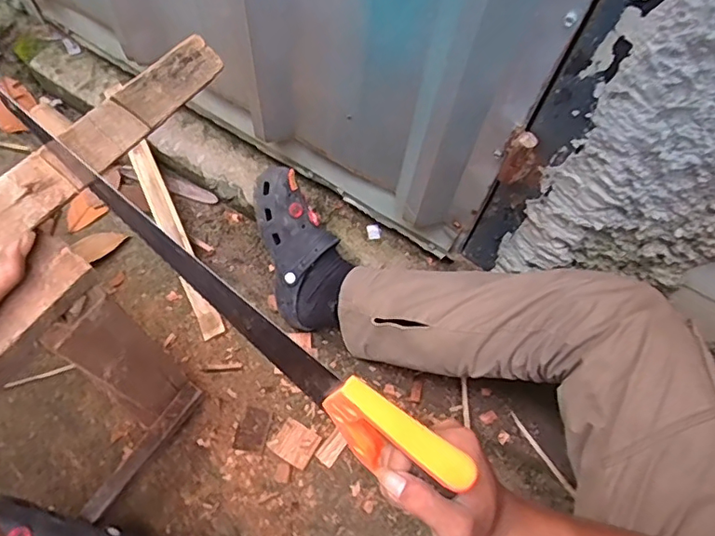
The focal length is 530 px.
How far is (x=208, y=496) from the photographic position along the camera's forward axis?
2.415ft

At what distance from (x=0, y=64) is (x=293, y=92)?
699mm

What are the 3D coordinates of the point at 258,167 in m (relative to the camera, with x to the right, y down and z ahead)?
(-0.167, -0.171, 0.891)

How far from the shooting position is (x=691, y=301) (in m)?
0.627

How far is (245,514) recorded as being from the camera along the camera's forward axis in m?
0.729

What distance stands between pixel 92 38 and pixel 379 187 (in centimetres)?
59.3

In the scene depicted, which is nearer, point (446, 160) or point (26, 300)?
point (26, 300)

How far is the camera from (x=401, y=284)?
71.8 centimetres

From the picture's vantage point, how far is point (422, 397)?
0.807m

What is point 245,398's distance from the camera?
2.601 ft

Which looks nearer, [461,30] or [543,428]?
[461,30]

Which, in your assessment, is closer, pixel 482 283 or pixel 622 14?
pixel 622 14

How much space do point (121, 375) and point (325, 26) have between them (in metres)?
0.430

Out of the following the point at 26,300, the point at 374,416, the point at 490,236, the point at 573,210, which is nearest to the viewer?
the point at 374,416

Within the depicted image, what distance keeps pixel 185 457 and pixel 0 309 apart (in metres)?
0.442

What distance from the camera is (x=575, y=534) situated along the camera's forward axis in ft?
1.260

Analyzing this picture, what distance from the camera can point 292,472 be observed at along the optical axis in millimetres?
754

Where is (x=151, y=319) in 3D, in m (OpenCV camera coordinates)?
(-0.321, 0.080, 0.837)

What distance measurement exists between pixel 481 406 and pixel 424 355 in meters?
0.181

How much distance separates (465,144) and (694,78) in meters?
0.241

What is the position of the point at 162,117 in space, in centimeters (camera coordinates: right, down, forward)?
(-16.1, -12.5, 43.7)

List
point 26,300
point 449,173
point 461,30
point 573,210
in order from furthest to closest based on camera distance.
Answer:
point 449,173 > point 573,210 > point 461,30 > point 26,300

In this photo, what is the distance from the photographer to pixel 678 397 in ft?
1.581
